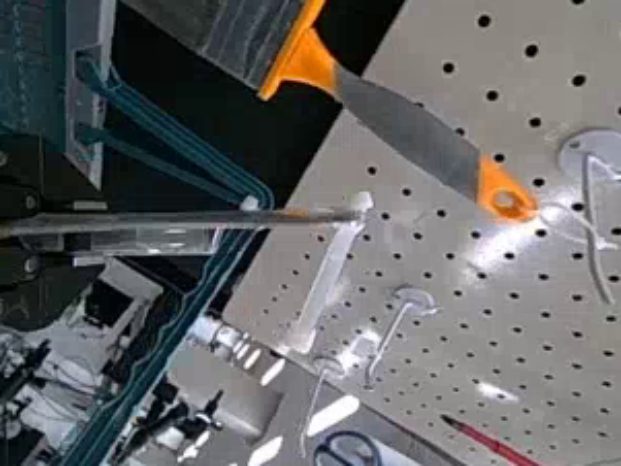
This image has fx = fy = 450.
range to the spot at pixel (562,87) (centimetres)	24.2
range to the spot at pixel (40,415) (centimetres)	310.9
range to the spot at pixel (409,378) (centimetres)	47.1
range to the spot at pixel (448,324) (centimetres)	39.5
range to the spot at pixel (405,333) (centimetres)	42.4
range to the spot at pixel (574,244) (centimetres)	30.0
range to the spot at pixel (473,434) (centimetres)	34.4
